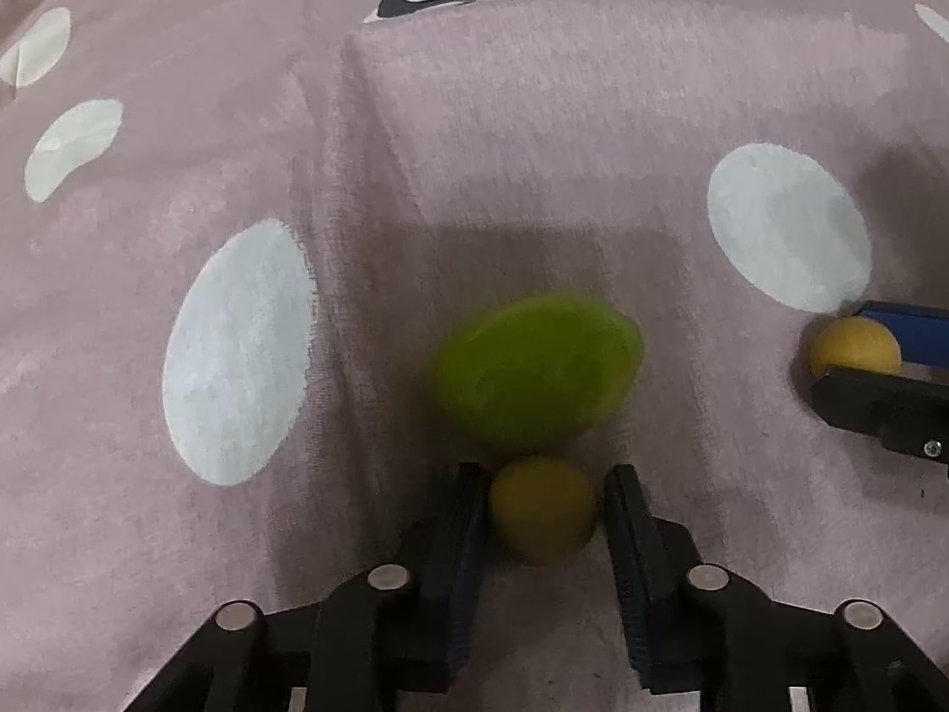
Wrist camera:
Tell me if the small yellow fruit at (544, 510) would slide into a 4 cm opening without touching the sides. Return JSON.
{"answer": true}
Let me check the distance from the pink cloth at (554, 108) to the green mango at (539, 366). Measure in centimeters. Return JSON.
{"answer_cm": 10.5}
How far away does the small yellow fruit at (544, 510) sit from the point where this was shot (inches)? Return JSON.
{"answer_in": 4.0}
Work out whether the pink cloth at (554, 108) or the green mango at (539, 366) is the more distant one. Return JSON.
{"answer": "pink cloth"}
